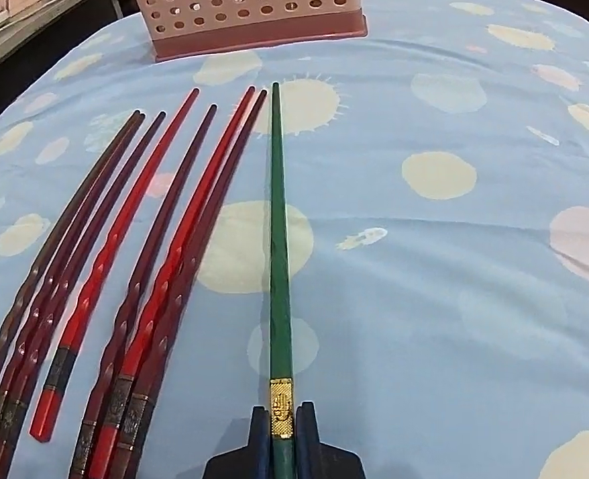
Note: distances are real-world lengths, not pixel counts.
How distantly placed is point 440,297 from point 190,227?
109mm

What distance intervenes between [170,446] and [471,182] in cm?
16.7

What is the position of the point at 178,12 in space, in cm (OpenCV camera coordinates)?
(-9.5, -19.9, 31.0)

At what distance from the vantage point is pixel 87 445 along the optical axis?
0.118 metres

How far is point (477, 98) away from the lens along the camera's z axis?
0.228 meters

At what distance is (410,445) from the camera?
111 mm

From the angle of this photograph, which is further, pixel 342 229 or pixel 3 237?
pixel 3 237

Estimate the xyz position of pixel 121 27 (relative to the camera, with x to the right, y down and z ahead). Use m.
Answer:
(-0.232, -0.306, 0.490)

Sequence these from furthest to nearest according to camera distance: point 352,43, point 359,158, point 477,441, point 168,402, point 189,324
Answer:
point 352,43
point 359,158
point 189,324
point 168,402
point 477,441

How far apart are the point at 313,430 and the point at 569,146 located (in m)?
0.205

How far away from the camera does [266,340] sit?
14.3cm

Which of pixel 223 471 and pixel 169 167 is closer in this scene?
pixel 223 471

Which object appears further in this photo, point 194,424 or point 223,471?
point 194,424

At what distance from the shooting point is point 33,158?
0.272 metres

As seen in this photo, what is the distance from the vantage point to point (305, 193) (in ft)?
0.624

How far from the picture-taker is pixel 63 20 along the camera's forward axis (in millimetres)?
610

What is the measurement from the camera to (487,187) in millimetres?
178

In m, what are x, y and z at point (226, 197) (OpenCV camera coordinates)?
(-0.032, -0.021, 0.197)

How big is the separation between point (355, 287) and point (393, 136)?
0.320 feet

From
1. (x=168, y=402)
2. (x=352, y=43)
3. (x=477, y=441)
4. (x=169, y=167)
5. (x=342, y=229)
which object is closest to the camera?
(x=477, y=441)

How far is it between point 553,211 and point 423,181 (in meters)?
0.063

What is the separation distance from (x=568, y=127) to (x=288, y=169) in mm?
171

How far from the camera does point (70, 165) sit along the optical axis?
250 millimetres
